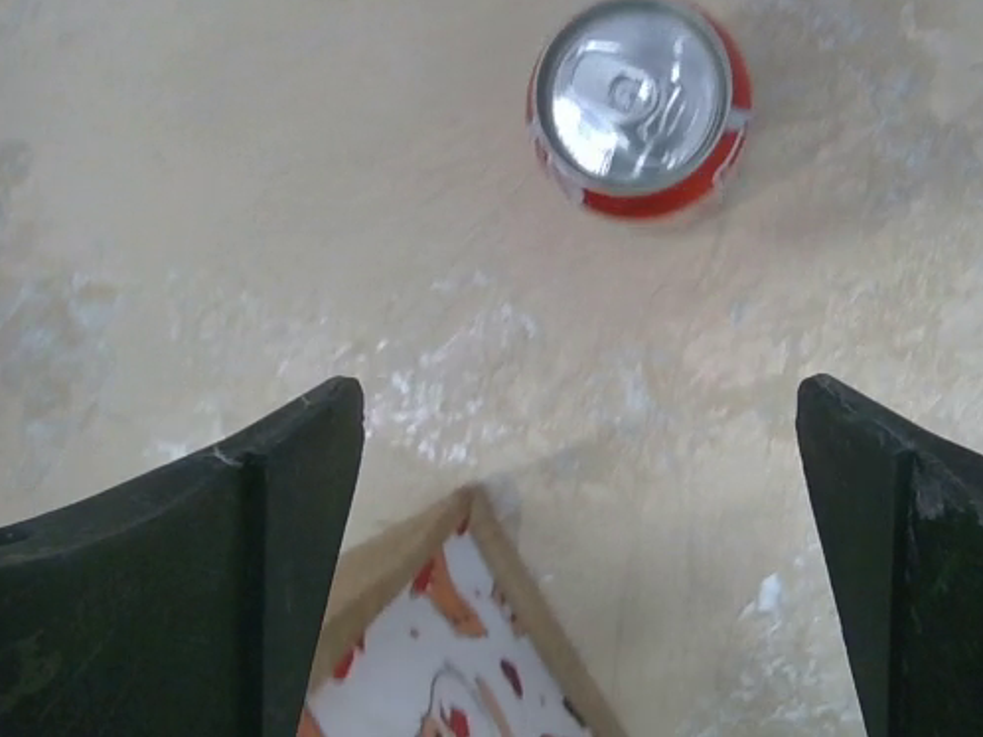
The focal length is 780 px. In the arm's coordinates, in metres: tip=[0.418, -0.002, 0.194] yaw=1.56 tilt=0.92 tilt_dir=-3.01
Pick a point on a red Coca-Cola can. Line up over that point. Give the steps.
Red Coca-Cola can: at (640, 91)
Going straight down, the gripper lands at: (660, 351)
Error right in the picture ≈ 0.005 m, ignoring height (the point only appears left of the landing spot because of the viewpoint)
Error up in the picture ≈ 0.075 m
Picture right, in the arm's axes = (cos(yaw), sin(yaw)) = (cos(1.56), sin(1.56)) = (0.011, 1.000)
Picture up, in the arm's axes = (-sin(yaw), cos(yaw)) = (-1.000, 0.011)
Move = error right × picture right + error up × picture up = 0.005 × (0.011, 1.000) + 0.075 × (-1.000, 0.011) = (-0.075, 0.006) m
Target = tip + move = (0.418, -0.002) + (-0.075, 0.006) = (0.343, 0.004) m
Distance to move = √((-0.075)² + 0.006²) = 0.075 m
Already lined up (within 0.02 m)? 0.075 ≥ 0.02, so no
